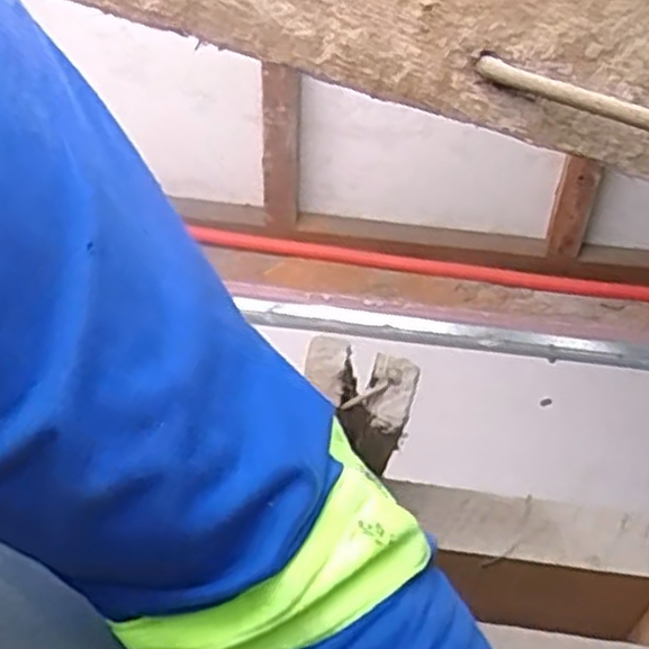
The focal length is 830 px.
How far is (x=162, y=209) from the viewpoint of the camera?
23.3 centimetres

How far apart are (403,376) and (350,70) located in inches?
9.23

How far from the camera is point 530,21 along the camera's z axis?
0.204 m

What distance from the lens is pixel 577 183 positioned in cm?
112.2

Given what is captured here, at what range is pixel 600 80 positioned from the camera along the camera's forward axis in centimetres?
21.4

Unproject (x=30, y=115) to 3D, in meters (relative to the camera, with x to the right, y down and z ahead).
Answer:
(-0.060, -0.043, 0.170)

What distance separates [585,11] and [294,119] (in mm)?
956

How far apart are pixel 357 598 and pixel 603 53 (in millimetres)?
178

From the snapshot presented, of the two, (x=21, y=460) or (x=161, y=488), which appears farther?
(x=161, y=488)

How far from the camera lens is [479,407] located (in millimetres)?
1190

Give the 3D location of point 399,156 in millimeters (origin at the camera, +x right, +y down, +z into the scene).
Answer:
(103, -229, 1111)

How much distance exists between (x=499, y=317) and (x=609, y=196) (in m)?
0.241

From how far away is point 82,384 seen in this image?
0.195 metres

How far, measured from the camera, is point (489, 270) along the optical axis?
1.239 meters

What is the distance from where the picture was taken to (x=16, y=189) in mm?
169

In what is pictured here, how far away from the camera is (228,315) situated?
24.5 centimetres

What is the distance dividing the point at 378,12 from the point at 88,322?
4.17 inches

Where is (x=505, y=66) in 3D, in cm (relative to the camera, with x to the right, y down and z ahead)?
(4.8, -6.8, 21.1)
